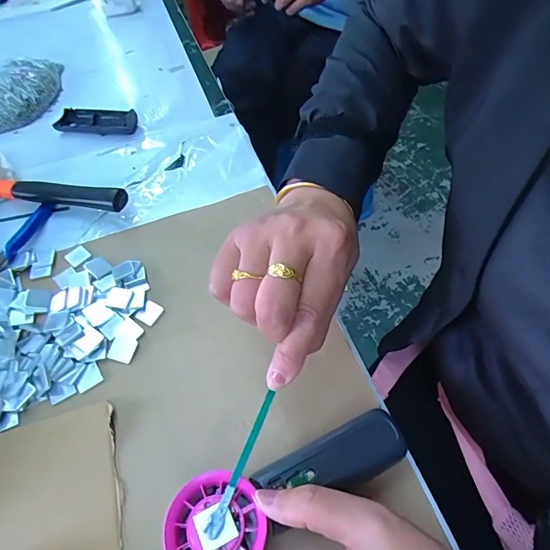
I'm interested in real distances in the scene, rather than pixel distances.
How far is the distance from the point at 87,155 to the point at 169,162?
10.4cm

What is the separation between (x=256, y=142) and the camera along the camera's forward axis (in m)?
0.855

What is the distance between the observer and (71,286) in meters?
0.384

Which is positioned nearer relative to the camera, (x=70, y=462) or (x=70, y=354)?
(x=70, y=462)

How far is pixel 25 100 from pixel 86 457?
49.3 centimetres

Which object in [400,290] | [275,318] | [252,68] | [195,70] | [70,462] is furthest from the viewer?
[400,290]

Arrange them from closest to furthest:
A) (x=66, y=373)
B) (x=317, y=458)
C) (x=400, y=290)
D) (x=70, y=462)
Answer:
(x=317, y=458) < (x=70, y=462) < (x=66, y=373) < (x=400, y=290)

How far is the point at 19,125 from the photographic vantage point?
54.9 centimetres

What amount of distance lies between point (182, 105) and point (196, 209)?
203mm

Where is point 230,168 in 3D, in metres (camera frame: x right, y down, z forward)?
(-0.052, -0.124, 0.478)

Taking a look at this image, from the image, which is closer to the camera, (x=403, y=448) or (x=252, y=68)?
(x=403, y=448)

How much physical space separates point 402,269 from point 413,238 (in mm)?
126

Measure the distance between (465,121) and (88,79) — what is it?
1.933 feet

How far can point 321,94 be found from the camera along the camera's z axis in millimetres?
340

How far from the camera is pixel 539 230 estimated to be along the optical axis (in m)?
0.191

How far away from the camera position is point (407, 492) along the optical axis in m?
0.278

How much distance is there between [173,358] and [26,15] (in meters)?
0.803

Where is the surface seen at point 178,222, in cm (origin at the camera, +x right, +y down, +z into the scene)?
(-10.2, -5.6, 43.4)

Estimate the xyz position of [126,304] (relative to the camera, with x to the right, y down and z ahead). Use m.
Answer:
(-0.133, 0.026, 0.368)

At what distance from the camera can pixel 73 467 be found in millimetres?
298

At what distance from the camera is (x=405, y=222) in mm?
1336

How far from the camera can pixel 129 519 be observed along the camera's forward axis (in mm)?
277

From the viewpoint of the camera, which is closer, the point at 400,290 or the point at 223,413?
the point at 223,413
